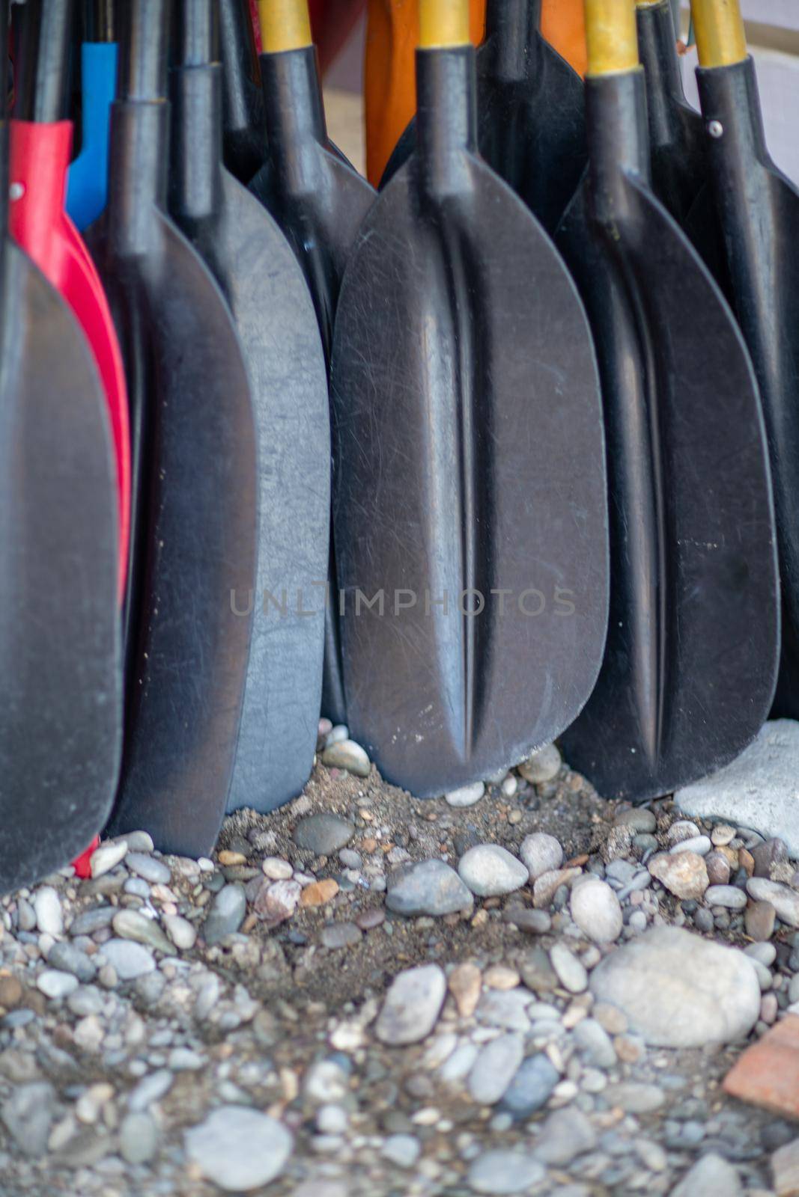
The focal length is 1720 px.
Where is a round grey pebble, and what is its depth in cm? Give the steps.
Position in the image: (491, 871)
Opposite edges: (459, 863), (527, 879)
Size in pixels = √((527 - 459)² + (879 - 863)²) = 70 px
Physical size ≈ 4.5 cm
Distance from the camera = focal length · physical size / size in pixels = 1720 · 4.5 / 70 = 110.6 cm
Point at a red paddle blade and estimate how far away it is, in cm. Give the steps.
Position in the image: (70, 275)
Opposite edges: (26, 121), (120, 595)
Size in pixels = √((120 - 26)² + (595 - 121)²) = 483 px
Physical size ≈ 29.0 cm
Distance from the camera = focal length · physical size / size in pixels = 1720 · 29.0 / 483 = 103.3 cm
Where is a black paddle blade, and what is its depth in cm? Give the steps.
Position in the image: (278, 448)
Opposite edges: (218, 71), (302, 783)
Size in pixels = √((302 - 218)² + (783 - 71)²) = 717 px
Physical size ≈ 47.8 cm
Distance from the camera = focal length · physical size / size in pixels = 1720 · 47.8 / 717 = 114.7 cm
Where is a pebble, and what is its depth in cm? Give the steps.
Position in the image: (679, 989)
Opposite edges: (593, 969), (758, 1005)
Size in pixels = √((758 - 593)² + (1005 - 969)²) = 169 px
Physical size ≈ 9.7 cm
Distance from the camera = focal length · physical size / size in pixels = 1720 · 9.7 / 169 = 98.7 cm
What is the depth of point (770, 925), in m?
1.072
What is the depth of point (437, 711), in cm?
117.7
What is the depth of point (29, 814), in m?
1.020
